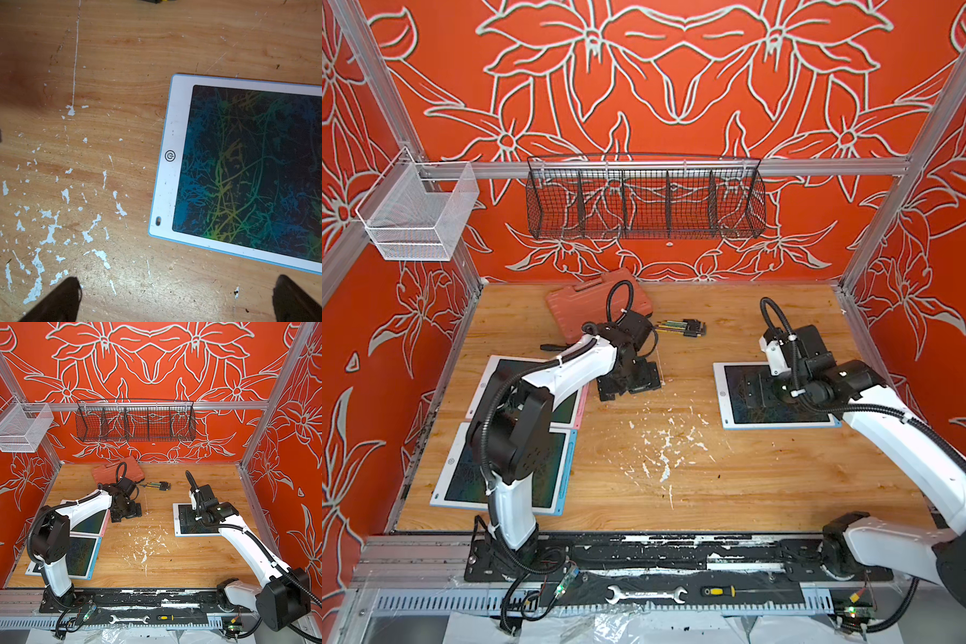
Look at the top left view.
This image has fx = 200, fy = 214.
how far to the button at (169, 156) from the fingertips 6.7 in
